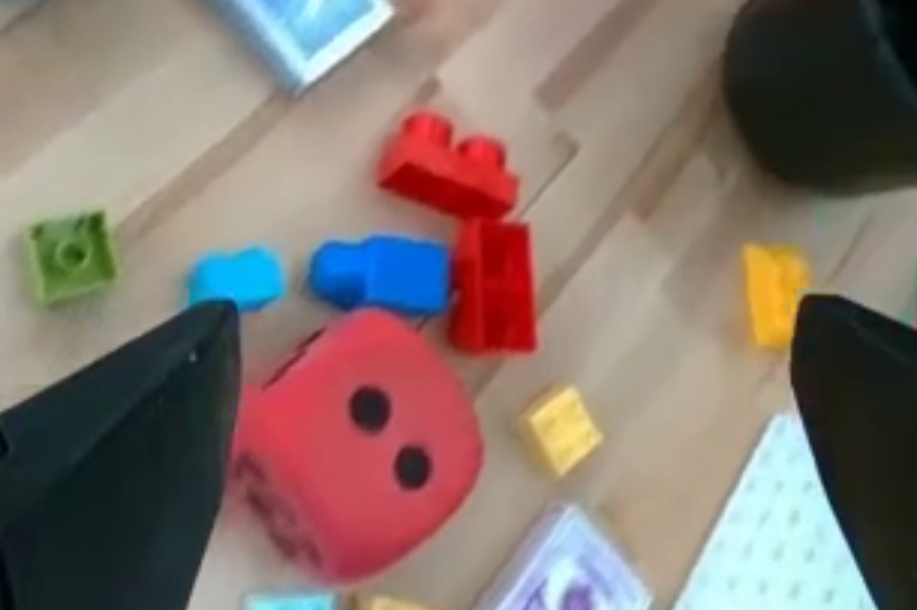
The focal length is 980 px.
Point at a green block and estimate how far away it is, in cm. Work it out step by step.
Position in the image: (73, 250)
Edges: (27, 266), (113, 251)
Size in the image = √((113 - 27)² + (266 - 251)²) = 87 px
True size ≈ 3.3 cm
Depth = focal length × true size / size in the image = 980 × 3.3 / 87 = 37.2 cm
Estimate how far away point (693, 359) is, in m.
0.55
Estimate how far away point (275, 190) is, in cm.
45.7
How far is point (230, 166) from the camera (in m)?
0.45
